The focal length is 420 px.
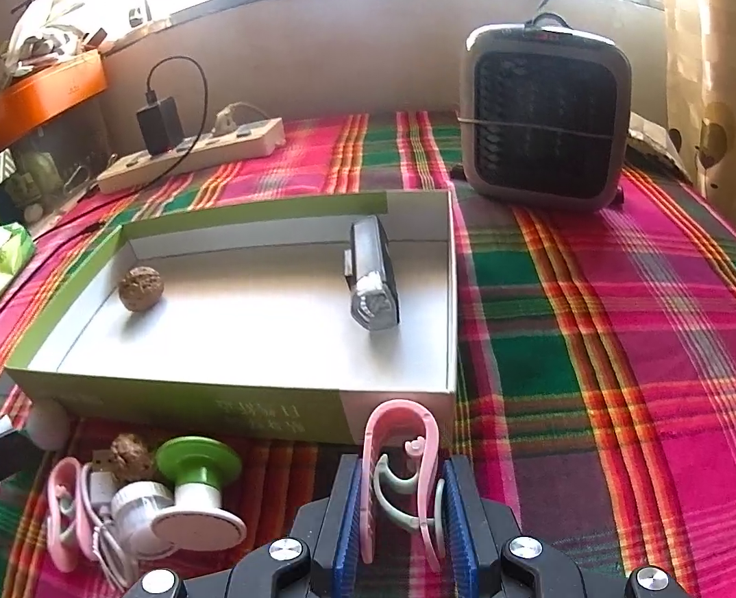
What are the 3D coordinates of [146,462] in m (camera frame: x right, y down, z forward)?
(-0.085, 0.058, 0.134)

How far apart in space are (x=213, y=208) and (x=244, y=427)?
0.165 metres

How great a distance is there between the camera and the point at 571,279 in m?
0.221

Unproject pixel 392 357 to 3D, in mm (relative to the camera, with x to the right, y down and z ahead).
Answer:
(11, 26, 189)

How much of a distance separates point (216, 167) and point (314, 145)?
0.372 ft

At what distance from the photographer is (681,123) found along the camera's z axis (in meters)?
0.371

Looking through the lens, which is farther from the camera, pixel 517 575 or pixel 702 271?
pixel 702 271

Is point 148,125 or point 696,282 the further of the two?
point 148,125

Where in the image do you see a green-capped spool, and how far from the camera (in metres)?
(197, 485), 0.125 metres

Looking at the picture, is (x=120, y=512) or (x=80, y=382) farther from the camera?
(x=80, y=382)

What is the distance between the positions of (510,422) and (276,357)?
111mm

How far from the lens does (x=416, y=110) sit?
1.750ft

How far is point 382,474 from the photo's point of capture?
0.110m

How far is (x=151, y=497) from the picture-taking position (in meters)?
0.123

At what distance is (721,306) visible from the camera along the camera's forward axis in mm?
192

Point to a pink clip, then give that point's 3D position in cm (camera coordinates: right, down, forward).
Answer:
(429,462), at (1.6, 4.3, 10.6)

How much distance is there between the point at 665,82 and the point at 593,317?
0.515 meters

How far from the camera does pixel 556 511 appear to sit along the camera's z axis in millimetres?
124

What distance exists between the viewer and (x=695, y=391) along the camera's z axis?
0.151 meters
